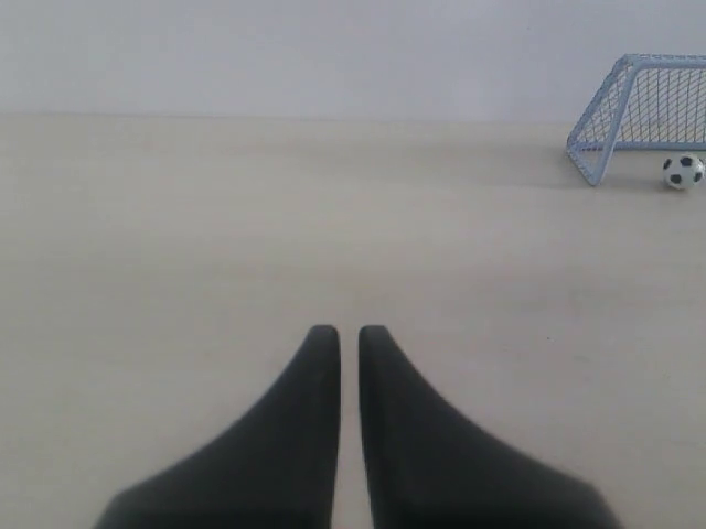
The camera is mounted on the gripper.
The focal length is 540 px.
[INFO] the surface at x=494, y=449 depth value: 6.8 cm
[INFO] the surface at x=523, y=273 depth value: 42.6 cm
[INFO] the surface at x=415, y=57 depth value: 64.7 cm
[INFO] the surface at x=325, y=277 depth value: 42.1 cm
